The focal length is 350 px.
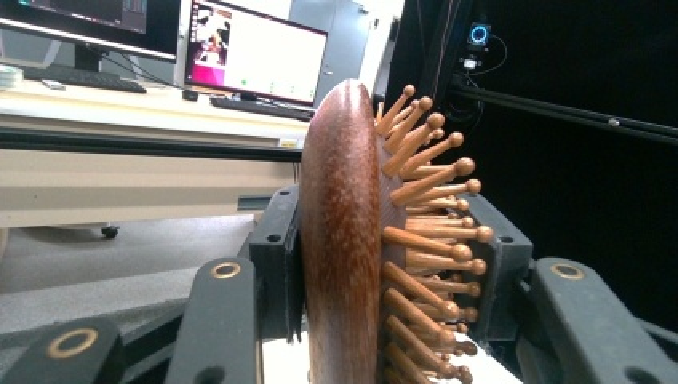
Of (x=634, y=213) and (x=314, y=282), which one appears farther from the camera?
(x=634, y=213)

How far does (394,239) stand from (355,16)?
5.18m

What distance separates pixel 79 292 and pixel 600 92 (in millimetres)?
1873

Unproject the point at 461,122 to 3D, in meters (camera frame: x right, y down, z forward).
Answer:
(0.493, -0.282, 1.403)

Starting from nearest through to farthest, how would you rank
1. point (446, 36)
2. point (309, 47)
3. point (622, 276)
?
point (622, 276), point (446, 36), point (309, 47)

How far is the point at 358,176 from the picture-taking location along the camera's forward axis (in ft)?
0.24

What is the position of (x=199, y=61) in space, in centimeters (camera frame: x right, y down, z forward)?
(-58.8, -54.6, 144.5)

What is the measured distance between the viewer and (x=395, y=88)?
1.30 meters

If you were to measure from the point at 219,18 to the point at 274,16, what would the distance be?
234mm

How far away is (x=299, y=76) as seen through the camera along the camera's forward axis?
167.1 centimetres

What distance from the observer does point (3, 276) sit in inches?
49.97

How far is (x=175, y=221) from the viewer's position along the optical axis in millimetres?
1898

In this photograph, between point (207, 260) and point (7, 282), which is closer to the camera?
point (7, 282)

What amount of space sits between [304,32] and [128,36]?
2.357ft

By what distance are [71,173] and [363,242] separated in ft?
4.31

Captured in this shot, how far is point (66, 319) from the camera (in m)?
1.16

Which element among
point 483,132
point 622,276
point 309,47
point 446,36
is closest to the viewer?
point 622,276

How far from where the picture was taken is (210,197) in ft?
4.51

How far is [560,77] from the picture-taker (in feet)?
3.57

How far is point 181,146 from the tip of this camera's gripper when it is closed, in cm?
92.4

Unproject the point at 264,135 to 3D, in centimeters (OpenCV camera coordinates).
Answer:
(-28.1, -21.3, 130.1)

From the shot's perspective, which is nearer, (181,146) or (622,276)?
(181,146)

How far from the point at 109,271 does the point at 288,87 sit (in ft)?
3.66

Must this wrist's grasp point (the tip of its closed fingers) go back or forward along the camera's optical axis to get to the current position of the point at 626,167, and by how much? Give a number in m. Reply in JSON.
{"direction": "forward", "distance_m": 0.853}

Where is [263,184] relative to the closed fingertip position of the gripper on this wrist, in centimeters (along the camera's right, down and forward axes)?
(-33.4, -3.8, 136.0)

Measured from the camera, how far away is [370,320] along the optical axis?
0.237 ft

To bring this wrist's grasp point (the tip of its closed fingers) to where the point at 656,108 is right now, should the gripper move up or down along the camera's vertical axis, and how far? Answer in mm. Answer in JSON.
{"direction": "up", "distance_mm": 227}
